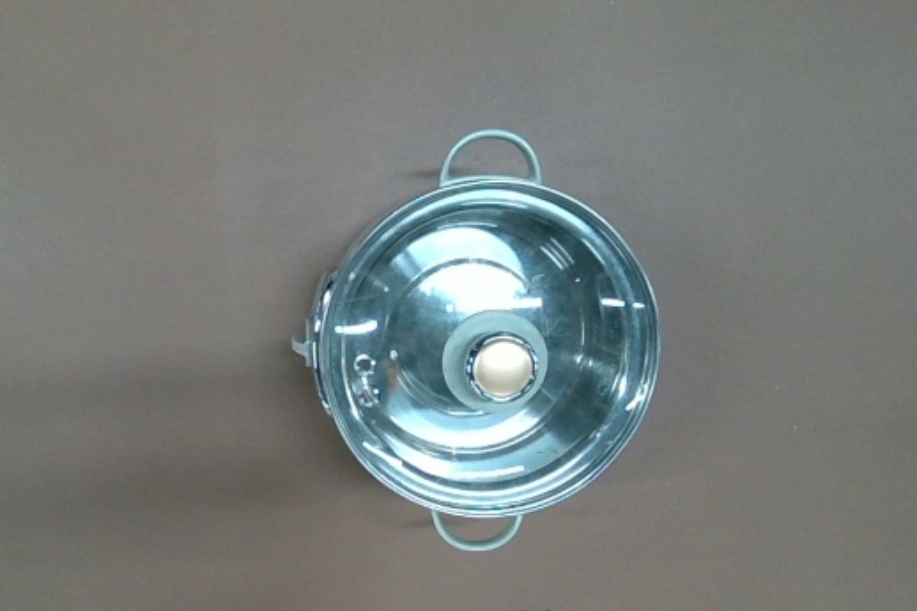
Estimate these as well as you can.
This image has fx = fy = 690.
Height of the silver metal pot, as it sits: 19 cm
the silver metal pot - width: 24 cm
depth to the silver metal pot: 43 cm
